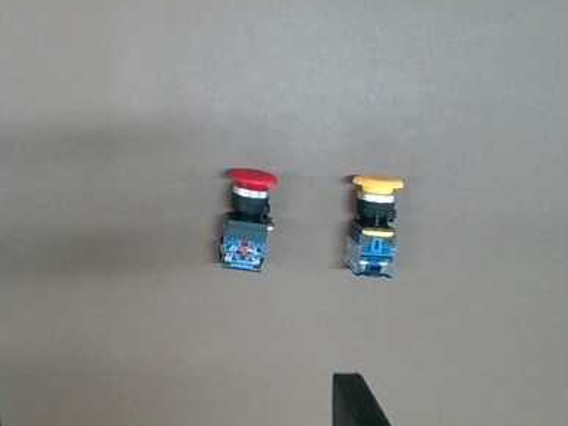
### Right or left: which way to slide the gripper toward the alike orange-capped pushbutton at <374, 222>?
The alike orange-capped pushbutton at <374, 222>? right.

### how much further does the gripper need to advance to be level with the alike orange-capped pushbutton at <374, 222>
The alike orange-capped pushbutton at <374, 222>: 28.1 cm.

